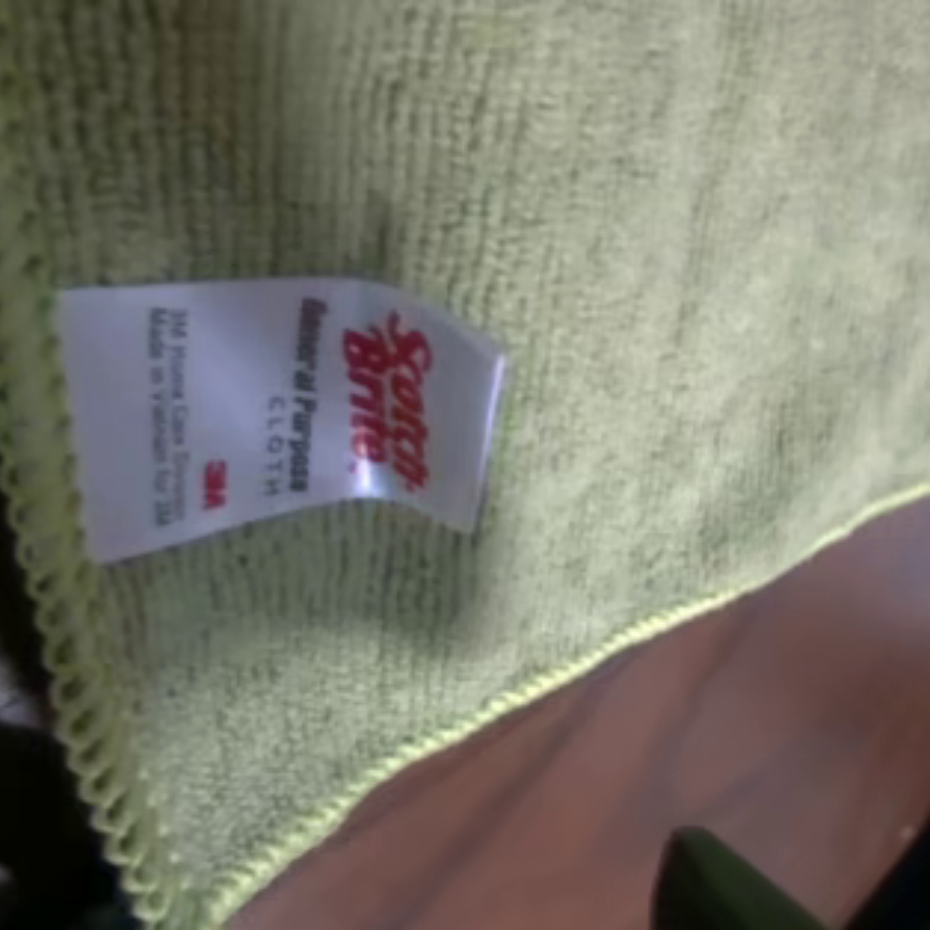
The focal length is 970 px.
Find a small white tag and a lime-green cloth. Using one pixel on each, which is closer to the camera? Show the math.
Small white tag: at (282, 395), depth ≈ 8.2 cm
Lime-green cloth: at (801, 220), depth ≈ 12.8 cm
Comparison: 8.2 < 12.8
Closer: small white tag
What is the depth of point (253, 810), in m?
0.097
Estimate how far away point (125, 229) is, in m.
0.069
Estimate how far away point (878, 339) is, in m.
0.154
